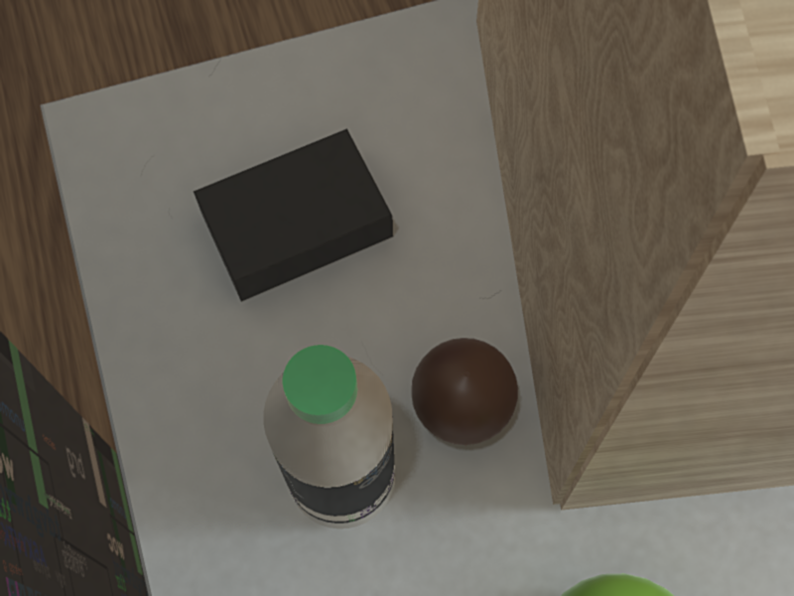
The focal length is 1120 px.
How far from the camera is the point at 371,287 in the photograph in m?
0.648

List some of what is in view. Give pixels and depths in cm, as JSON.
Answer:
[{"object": "ball", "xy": [464, 391], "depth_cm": 56.5}]

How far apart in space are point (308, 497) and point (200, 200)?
7.69 inches

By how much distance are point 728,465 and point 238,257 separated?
0.282 metres

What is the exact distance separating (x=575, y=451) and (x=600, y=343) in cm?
9.7

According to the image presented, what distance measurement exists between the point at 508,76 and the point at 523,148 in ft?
0.164

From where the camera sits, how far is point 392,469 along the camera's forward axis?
56.3cm

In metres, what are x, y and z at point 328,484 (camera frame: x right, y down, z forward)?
(-0.031, 0.083, 0.499)

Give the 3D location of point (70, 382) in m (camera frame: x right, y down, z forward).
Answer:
(-0.427, 0.111, 1.465)

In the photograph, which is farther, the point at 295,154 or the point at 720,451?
the point at 295,154

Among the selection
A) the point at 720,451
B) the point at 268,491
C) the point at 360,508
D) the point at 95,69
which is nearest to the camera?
the point at 720,451

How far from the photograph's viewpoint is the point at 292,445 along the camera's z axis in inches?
18.94

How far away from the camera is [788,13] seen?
0.884 feet

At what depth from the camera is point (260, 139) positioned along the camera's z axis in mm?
686

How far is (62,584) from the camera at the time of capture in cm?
94.1

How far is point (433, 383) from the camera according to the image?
0.572m

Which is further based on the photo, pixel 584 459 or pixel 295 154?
pixel 295 154

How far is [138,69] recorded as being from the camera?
1.650 m
